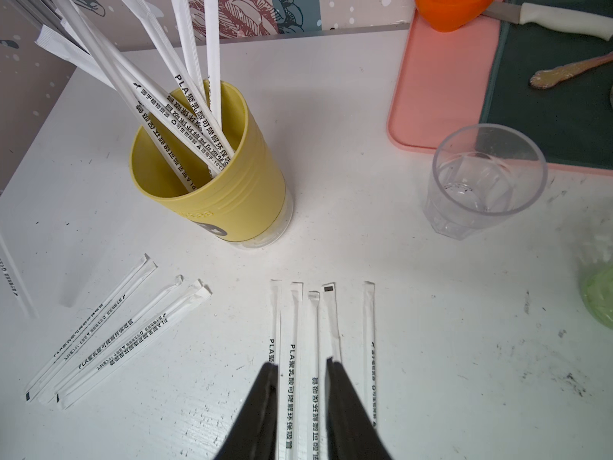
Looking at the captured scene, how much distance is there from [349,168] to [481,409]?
27.5cm

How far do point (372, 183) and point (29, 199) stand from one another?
63.5cm

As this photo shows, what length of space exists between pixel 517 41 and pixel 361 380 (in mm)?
448

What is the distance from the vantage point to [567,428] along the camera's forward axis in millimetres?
229

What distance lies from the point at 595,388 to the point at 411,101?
338mm

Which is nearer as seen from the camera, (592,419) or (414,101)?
(592,419)

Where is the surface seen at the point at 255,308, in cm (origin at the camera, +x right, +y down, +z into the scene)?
(-6.3, 8.9, 31.7)

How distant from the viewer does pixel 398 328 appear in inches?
10.99

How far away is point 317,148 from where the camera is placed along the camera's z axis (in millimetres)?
374

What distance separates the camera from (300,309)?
30.6cm

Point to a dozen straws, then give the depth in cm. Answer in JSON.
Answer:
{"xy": [192, 102], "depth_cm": 23.5}

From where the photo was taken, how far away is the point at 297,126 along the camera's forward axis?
394 mm

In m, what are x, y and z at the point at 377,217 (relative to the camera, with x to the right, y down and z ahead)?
(0.088, -0.015, 0.322)

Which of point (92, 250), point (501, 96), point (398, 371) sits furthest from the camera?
point (92, 250)

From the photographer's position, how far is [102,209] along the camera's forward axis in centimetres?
42.7

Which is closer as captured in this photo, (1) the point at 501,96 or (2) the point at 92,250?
(1) the point at 501,96

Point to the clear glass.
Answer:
[487,179]

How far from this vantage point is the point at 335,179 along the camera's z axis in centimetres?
35.1

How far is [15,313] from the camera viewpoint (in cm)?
39.5
